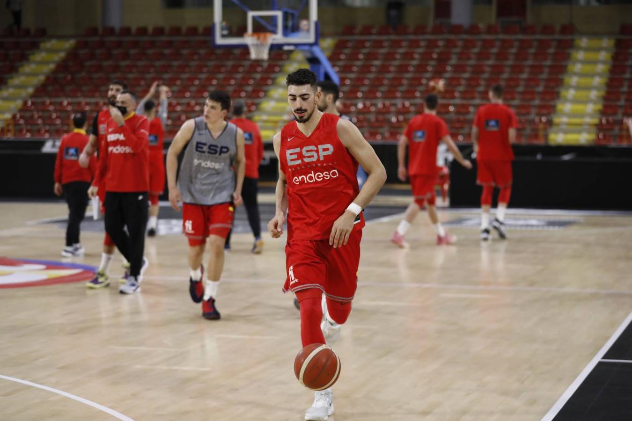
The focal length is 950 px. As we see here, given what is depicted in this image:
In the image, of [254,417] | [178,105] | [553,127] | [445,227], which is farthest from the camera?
[178,105]

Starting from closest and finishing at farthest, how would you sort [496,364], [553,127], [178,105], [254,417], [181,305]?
1. [254,417]
2. [496,364]
3. [181,305]
4. [553,127]
5. [178,105]

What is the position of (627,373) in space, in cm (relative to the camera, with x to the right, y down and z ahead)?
(192, 101, 585)

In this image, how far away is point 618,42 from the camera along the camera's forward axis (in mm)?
25891

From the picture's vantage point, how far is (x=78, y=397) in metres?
5.30

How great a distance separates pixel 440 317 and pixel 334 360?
3.17 metres

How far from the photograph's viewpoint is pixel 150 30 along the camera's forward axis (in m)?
31.1

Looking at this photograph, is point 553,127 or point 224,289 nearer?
point 224,289

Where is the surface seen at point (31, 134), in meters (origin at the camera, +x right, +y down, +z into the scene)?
(-7.76, -2.09, 25.84)

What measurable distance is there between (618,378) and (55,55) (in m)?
27.0

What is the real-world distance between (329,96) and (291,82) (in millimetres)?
3031

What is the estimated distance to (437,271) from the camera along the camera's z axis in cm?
1022

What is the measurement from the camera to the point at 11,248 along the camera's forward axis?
12039mm

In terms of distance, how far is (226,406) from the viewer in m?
5.14

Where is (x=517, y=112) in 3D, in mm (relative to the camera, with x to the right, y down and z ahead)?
(4915, -2409, 23188)

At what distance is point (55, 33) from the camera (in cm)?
3222

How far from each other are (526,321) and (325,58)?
11.3 metres

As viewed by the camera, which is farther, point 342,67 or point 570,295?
point 342,67

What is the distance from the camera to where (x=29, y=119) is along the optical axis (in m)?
26.5

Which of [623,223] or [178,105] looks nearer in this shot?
[623,223]

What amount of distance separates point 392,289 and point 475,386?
3591mm

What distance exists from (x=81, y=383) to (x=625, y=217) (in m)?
12.3

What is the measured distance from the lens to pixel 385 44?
27.6m
